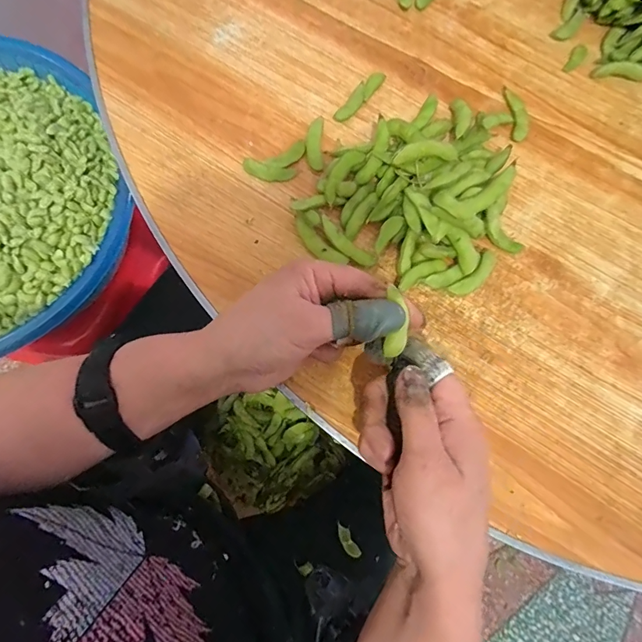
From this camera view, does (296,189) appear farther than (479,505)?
Yes

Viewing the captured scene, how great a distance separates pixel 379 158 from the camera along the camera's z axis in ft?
1.08

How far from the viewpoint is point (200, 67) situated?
0.34 m

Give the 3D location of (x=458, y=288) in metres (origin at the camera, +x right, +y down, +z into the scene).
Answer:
(0.110, -0.027, 0.329)

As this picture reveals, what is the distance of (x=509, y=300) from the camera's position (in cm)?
33.4

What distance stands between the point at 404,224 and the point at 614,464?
236mm

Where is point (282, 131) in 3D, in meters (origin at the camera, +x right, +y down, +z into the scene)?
(-0.034, -0.166, 0.343)

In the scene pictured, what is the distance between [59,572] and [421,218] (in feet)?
1.04

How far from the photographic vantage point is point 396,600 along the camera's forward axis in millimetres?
252

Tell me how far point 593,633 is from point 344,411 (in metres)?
1.05

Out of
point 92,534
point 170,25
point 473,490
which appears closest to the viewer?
point 473,490

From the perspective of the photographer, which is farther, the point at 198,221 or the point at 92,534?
the point at 198,221

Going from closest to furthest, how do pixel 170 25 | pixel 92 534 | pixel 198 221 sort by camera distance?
pixel 92 534 → pixel 198 221 → pixel 170 25

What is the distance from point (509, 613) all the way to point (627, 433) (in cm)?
85.2

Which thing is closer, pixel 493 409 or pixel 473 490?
pixel 473 490

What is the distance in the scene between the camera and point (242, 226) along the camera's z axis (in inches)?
12.71

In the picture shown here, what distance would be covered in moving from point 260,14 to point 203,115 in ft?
0.40

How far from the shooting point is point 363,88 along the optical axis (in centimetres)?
35.2

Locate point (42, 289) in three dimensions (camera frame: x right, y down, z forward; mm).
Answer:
(-292, -34, 411)

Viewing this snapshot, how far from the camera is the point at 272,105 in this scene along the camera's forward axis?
0.35 meters

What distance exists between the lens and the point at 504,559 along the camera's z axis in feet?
3.20

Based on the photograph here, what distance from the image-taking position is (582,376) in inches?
12.85

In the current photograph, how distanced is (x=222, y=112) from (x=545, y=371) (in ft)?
1.11
